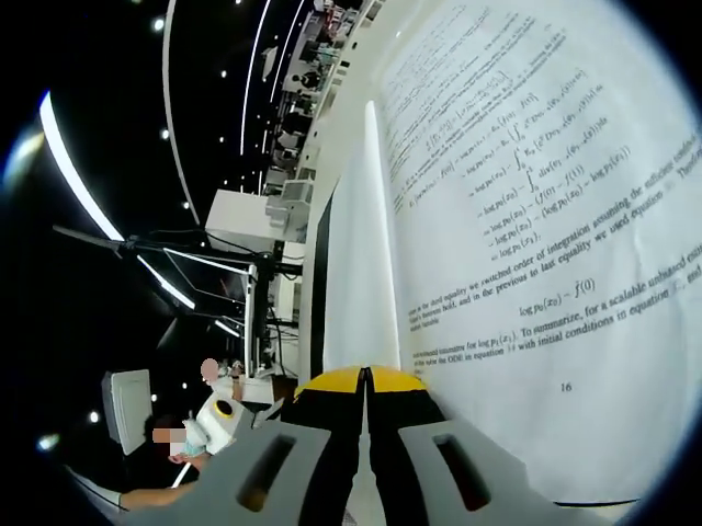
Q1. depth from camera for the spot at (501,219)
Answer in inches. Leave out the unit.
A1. 2.4

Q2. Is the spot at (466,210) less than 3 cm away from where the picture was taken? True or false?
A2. false

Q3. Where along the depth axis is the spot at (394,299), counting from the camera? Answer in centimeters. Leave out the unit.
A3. 12.2

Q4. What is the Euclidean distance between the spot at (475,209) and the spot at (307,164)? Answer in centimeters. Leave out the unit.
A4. 300.0

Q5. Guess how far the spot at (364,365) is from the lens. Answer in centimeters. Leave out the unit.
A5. 15.1

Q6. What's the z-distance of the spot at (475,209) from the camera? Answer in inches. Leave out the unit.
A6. 2.9

